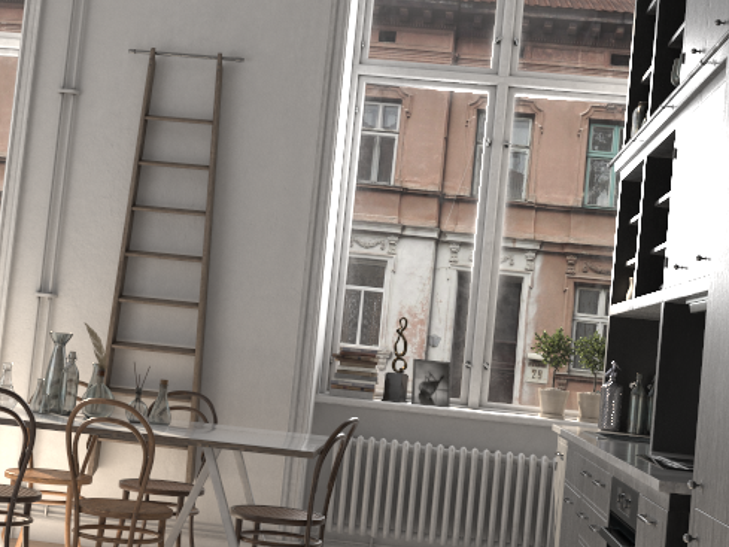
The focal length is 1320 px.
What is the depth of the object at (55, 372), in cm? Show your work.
Endpoints: (61, 332), (50, 413)
Physical size ≈ 39.8 cm
Size in pixels = √((61 - 50)² + (413 - 332)²) = 82 px
Distance = focal length × physical size / size in pixels = 1320 × 39.8 / 82 = 640.7 cm
